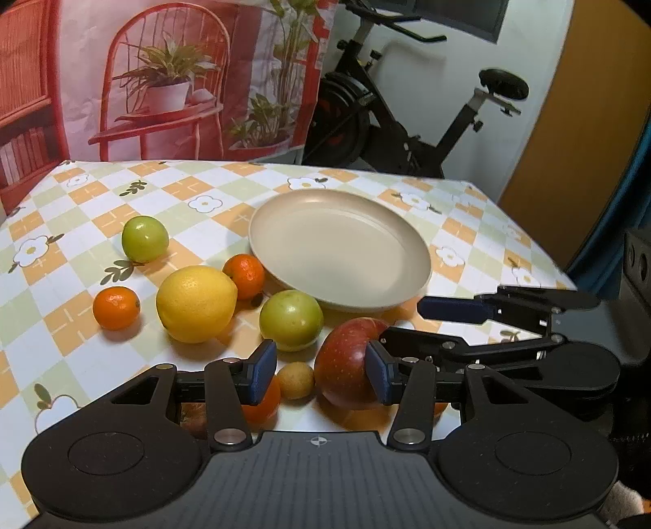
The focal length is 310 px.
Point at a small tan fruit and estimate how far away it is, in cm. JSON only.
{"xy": [298, 380], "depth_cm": 19.6}
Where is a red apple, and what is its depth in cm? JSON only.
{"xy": [349, 361], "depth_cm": 15.6}
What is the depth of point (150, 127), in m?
0.689
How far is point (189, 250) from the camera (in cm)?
29.4
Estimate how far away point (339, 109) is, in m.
1.237
